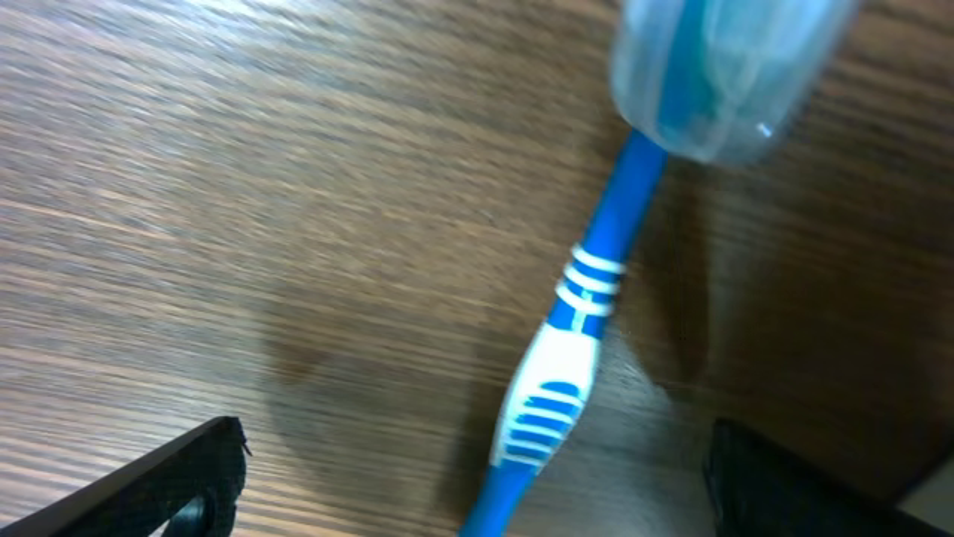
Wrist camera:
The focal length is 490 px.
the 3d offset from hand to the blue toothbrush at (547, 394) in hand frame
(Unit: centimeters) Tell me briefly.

Shift 1.3 cm right, 1.6 cm up and 0.5 cm back.

